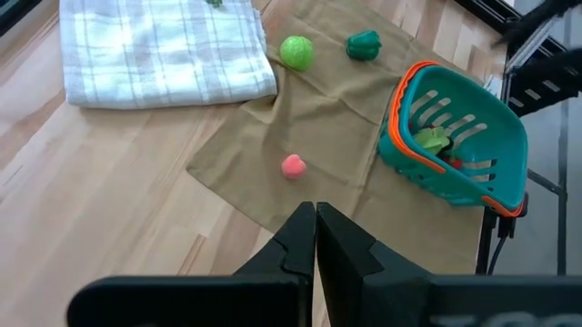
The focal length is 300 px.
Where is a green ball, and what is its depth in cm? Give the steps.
Pixel: (296, 50)
Opposite edges: (296, 35), (296, 69)
Size in pixels = 69 - 35 = 34 px
Physical size: about 4.8 cm
Depth = focal length * physical size / size in pixels = 300 * 4.8 / 34 = 42.4 cm
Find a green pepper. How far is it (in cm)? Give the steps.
Pixel: (362, 44)
Opposite edges: (346, 51), (379, 41)
Size in pixels = sqrt((379 - 346)^2 + (51 - 41)^2) = 34 px
Physical size: about 5.4 cm
Depth = focal length * physical size / size in pixels = 300 * 5.4 / 34 = 47.6 cm
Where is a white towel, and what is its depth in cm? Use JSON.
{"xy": [158, 54], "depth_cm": 37.7}
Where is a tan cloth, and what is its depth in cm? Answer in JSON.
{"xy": [318, 123], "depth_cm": 44.9}
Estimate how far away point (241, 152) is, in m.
0.40
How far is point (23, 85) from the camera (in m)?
0.33
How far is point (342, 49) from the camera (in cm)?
50.5
